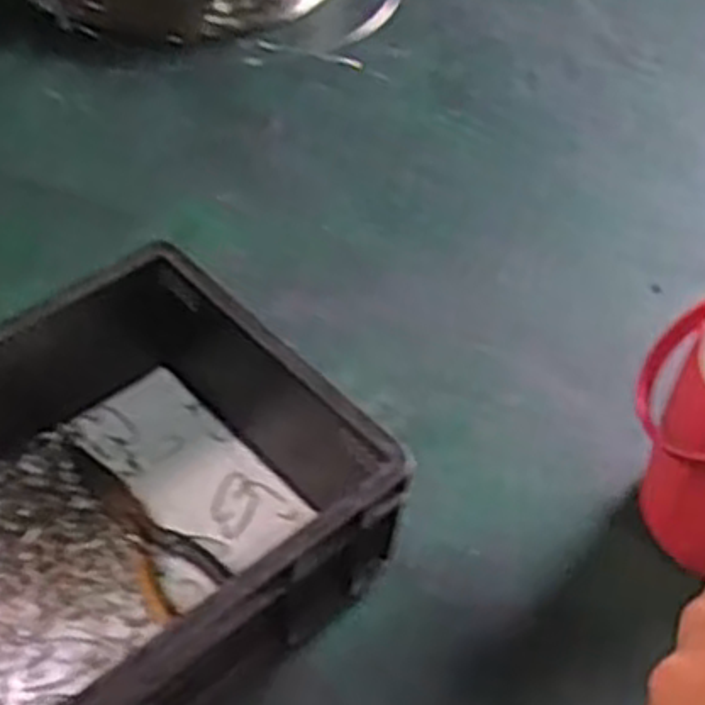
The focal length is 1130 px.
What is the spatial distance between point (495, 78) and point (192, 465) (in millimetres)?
553

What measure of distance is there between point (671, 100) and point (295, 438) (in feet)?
1.928

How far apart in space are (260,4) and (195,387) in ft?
1.633

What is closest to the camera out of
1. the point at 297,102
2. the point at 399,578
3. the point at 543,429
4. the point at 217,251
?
the point at 399,578

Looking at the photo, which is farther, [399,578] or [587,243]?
[587,243]

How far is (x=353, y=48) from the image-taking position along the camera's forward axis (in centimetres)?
114.0

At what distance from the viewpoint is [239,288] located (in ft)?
2.937

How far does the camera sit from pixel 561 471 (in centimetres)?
80.2

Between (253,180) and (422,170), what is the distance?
15.4 cm

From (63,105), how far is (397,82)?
0.325 meters

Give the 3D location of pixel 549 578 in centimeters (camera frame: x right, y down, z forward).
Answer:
(12.9, 14.7, 74.8)

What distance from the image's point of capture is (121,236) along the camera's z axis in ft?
3.070

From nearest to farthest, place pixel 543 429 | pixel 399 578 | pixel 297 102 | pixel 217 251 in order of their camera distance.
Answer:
pixel 399 578 → pixel 543 429 → pixel 217 251 → pixel 297 102

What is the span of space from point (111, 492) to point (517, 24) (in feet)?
2.311

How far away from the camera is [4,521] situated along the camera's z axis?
2.396 ft

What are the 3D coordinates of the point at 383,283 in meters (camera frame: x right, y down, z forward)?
(0.025, -0.055, 0.907)

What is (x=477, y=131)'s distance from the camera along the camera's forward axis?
1.076 m

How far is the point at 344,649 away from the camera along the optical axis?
2.308 feet

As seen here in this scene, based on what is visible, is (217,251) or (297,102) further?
(297,102)

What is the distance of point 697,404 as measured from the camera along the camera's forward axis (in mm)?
680

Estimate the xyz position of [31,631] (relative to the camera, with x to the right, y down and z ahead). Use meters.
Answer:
(-0.192, 0.166, 0.690)

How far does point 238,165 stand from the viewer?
1005 millimetres

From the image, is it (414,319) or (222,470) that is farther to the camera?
(414,319)
